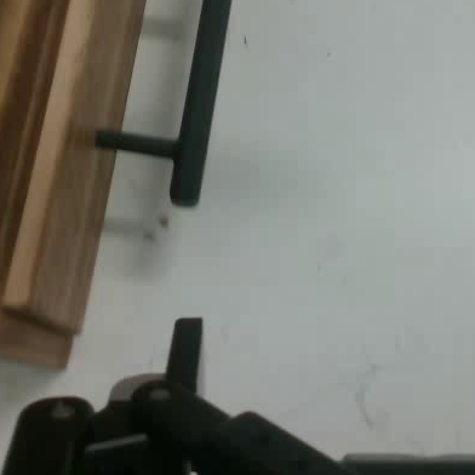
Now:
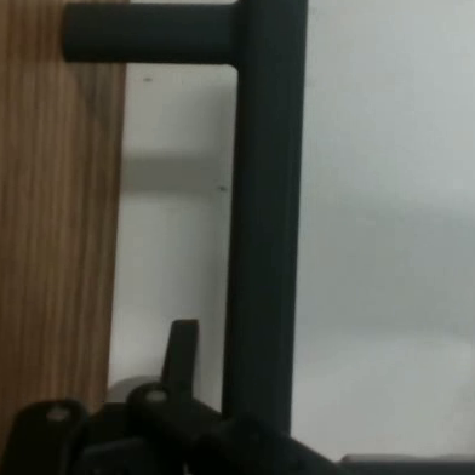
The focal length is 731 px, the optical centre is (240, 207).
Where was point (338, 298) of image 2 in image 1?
[382, 116]
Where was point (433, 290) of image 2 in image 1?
[429, 115]
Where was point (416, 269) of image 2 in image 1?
[421, 105]
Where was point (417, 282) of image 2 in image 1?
[421, 112]
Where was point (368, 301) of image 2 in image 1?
[397, 118]
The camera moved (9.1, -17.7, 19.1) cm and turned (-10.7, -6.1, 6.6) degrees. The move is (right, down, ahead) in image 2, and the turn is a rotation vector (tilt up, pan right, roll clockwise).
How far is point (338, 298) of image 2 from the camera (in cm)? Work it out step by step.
Same point in image 1: (382, 116)
Lens distortion: small
With the camera's turn undone = (382, 116) rotated by (10.7, 6.1, -6.6) degrees = (453, -54)
Shift in y = -54 - 298 = -352 px
Pixels from centre = -54 - 207 = -261 px
Depth = (focal length * move down - pixels from centre * move ahead) / shift = (731 * (-17.7) - (-261) * 19.1) / (-352) = (-12938.7 - (-4985.1)) / (-352) = -7953.6 / (-352) = 22.6 cm
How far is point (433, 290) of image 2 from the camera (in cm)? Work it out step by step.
Same point in image 1: (429, 115)
Lens distortion: small
With the camera's turn undone = (429, 115) rotated by (10.7, 6.1, -6.6) degrees = (504, -62)
Shift in y = -62 - 290 = -352 px
Pixels from centre = -62 - 207 = -269 px
Depth = (focal length * move down - pixels from centre * move ahead) / shift = (731 * (-17.7) - (-269) * 19.1) / (-352) = (-12938.7 - (-5137.9)) / (-352) = -7800.8 / (-352) = 22.2 cm
